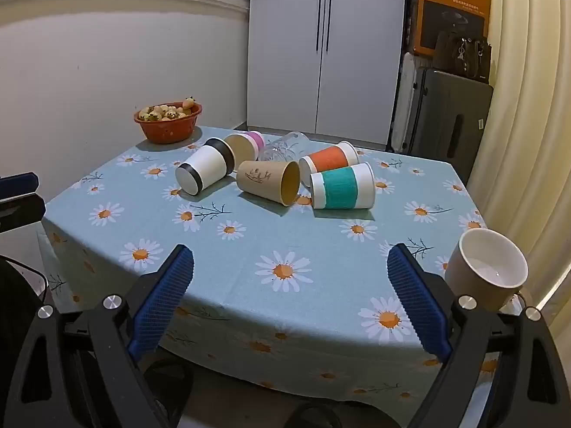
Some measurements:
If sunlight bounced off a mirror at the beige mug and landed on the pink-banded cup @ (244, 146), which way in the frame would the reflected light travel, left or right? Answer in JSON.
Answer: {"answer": "left"}
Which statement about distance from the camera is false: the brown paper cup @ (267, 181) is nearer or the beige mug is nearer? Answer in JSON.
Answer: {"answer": "the brown paper cup is nearer"}
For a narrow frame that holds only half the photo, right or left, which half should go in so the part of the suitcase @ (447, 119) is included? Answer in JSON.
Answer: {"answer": "right"}
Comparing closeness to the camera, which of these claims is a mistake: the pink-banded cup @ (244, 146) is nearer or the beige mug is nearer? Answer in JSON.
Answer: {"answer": "the pink-banded cup is nearer"}
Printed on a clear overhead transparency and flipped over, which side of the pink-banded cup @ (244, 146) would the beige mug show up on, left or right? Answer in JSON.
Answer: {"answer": "left"}
